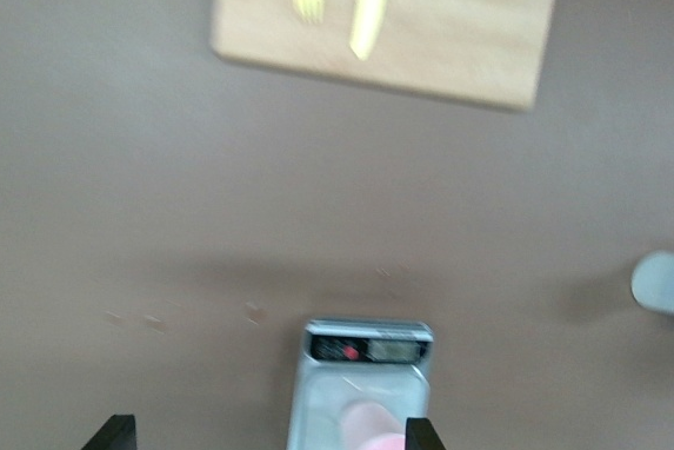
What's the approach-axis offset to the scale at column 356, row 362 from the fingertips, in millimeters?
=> Approximately 335 millimeters
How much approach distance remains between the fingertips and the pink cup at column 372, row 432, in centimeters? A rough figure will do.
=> Approximately 26 centimeters
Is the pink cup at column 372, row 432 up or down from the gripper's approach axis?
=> Down
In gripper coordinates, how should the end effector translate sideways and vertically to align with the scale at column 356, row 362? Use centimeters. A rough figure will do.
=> Right 7 centimeters; down 9 centimeters
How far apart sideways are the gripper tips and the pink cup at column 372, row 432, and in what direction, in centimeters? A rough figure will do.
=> Right 8 centimeters
